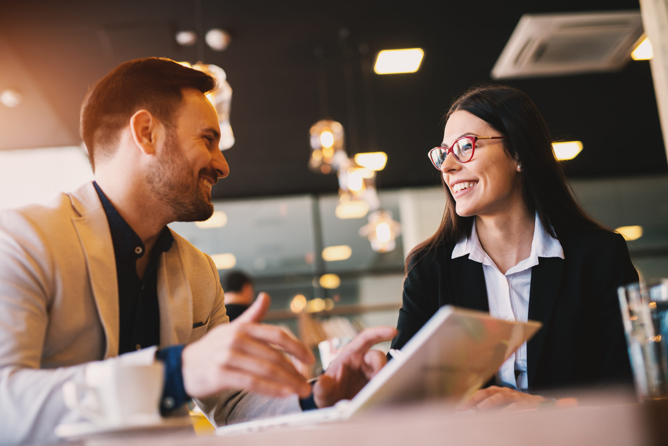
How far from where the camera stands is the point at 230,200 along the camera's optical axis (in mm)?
7105

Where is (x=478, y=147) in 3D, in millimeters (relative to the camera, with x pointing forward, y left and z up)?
(1713, -476, 249)

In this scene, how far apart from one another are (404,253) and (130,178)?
637 cm

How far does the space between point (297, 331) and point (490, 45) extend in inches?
174

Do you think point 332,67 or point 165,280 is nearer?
point 165,280

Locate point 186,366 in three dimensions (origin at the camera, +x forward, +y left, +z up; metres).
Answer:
(0.75, 0.21, -0.21)

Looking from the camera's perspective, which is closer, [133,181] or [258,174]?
[133,181]

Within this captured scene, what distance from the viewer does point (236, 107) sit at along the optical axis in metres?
4.81

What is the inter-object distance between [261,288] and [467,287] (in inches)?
231

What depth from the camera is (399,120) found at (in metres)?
5.32

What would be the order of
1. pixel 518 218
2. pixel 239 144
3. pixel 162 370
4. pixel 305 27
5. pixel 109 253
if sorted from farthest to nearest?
pixel 239 144 → pixel 305 27 → pixel 518 218 → pixel 109 253 → pixel 162 370

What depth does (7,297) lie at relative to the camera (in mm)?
871

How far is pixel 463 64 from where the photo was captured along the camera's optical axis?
4.37 metres

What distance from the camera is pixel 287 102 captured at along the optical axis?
4.80m

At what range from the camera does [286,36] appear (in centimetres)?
384

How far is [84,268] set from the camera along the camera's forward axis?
3.45 ft

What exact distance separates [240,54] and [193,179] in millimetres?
2902

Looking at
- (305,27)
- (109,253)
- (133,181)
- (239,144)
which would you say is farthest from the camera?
(239,144)

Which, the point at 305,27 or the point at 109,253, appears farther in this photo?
the point at 305,27

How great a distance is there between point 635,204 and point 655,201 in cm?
32

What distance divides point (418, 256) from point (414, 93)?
336 cm

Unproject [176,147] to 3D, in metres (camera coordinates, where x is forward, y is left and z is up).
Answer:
(1.36, 0.41, 0.20)

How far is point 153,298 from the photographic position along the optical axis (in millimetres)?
1302
